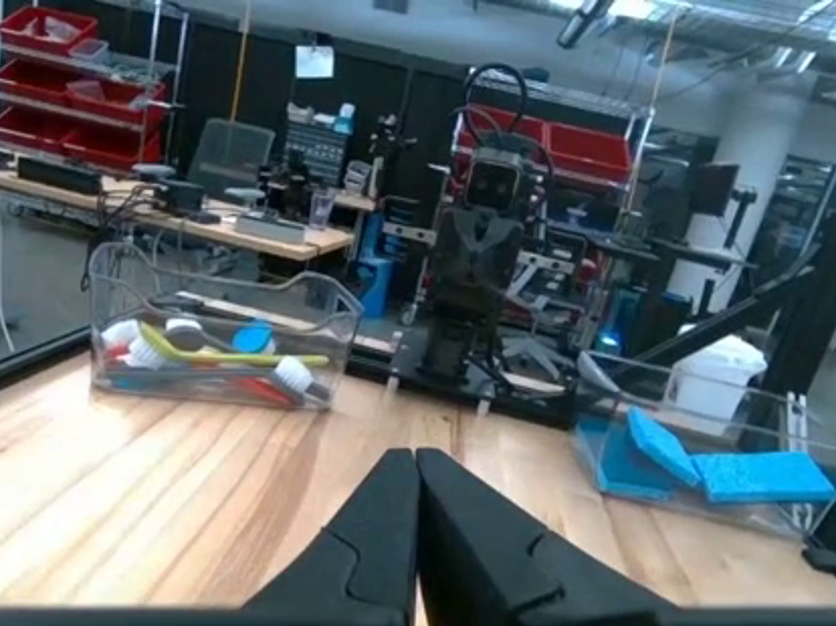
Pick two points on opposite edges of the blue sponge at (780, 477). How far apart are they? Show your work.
Real span ≈ 11.0 cm
Edges: (703, 477), (826, 477)
Apparent span = 826 - 703 = 123 px
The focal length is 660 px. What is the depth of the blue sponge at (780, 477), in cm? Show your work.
Distance from the camera = focal length * real span / apparent span = 660 * 11.0 / 123 = 59.0 cm
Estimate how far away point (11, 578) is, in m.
0.345
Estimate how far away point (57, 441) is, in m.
0.490
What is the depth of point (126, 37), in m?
4.715
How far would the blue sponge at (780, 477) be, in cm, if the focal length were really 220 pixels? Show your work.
Distance from the camera = focal length * real span / apparent span = 220 * 11.0 / 123 = 19.7 cm
